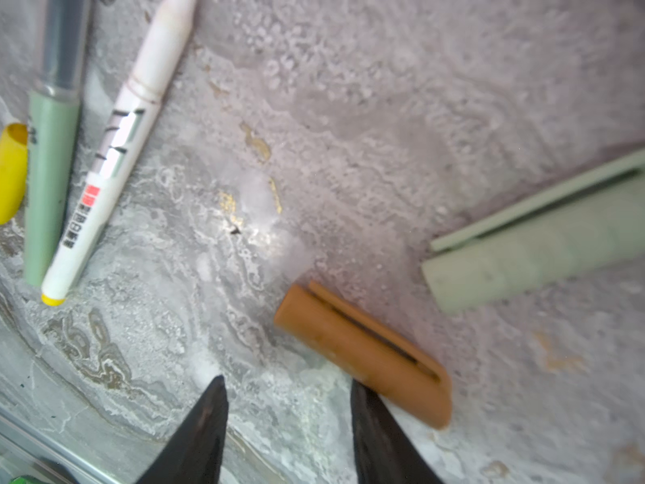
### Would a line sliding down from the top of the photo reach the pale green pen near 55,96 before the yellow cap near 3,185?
Yes.

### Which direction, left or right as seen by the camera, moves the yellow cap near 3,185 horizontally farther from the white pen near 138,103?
Left.

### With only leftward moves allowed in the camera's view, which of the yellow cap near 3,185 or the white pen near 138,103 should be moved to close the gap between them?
The white pen.

